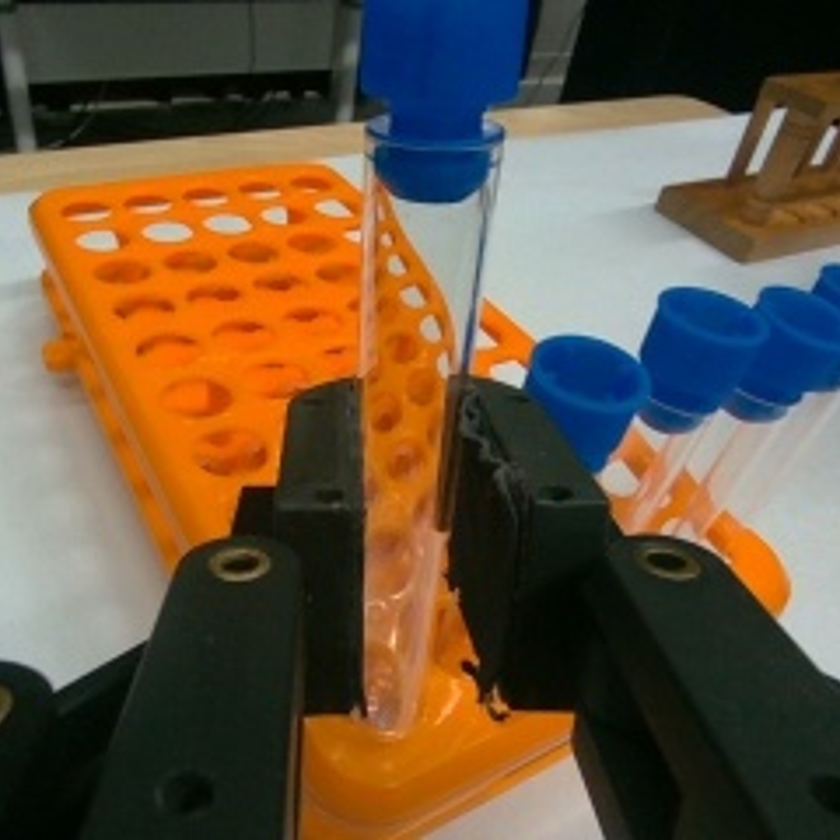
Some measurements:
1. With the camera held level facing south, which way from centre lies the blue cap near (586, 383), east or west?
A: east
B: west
B: west
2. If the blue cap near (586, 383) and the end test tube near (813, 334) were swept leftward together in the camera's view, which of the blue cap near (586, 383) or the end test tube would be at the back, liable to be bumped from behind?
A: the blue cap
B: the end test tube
B: the end test tube
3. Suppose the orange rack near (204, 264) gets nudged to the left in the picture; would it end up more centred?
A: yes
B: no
B: no
